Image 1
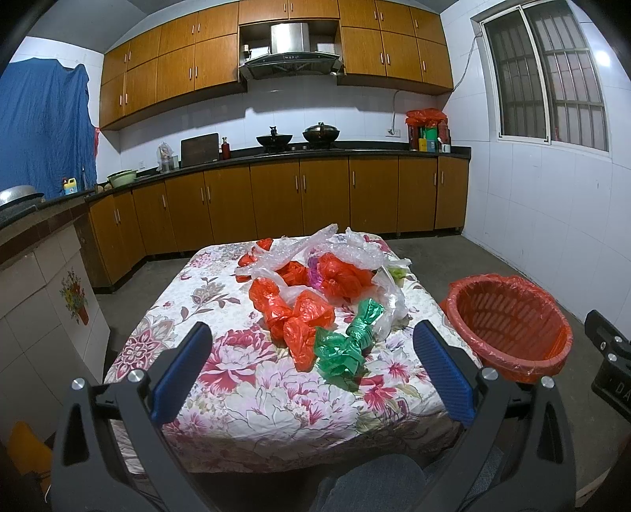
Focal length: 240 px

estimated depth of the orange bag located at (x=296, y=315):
33.4 cm
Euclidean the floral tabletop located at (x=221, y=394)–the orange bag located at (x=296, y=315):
15.1 cm
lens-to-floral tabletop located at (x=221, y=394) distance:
24.5 cm
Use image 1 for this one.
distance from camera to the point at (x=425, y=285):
135.7 cm
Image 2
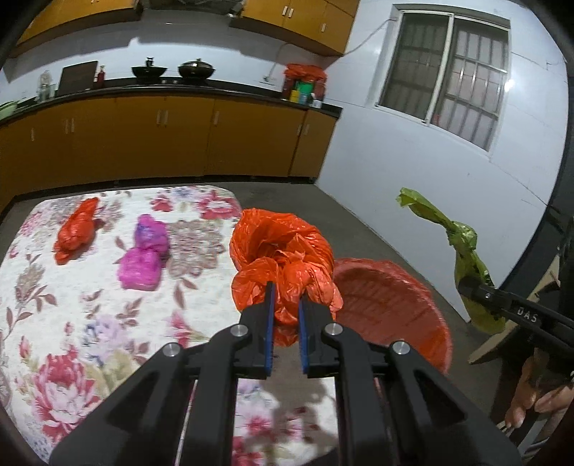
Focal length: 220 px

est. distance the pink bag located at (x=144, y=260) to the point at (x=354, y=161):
189.1 cm
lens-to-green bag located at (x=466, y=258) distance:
15.8 cm
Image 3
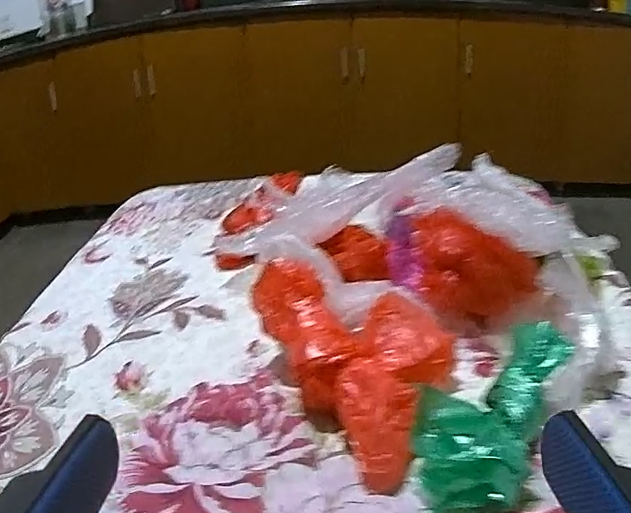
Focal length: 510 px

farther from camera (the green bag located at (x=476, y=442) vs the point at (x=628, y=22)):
the point at (x=628, y=22)
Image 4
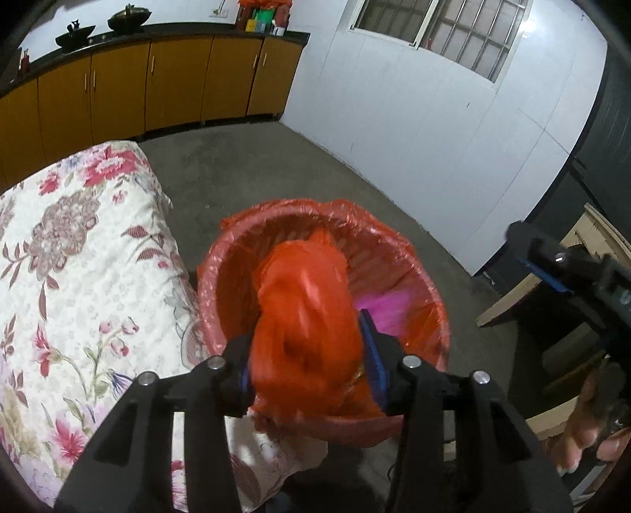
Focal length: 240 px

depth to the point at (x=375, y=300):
36.8 cm
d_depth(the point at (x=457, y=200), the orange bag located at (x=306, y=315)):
104.9 cm
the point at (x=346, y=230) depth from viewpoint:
33.8 cm
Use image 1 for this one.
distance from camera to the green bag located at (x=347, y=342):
28.7 cm
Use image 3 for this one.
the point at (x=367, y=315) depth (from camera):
31.1 cm
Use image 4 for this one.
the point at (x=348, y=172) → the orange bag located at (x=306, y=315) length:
160.5 cm
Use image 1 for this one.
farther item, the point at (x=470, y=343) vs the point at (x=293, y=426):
the point at (x=470, y=343)
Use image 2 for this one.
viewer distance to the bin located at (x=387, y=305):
43.7 cm
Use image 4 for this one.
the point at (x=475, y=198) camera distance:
106.7 cm
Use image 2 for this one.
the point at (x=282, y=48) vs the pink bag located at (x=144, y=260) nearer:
the pink bag located at (x=144, y=260)
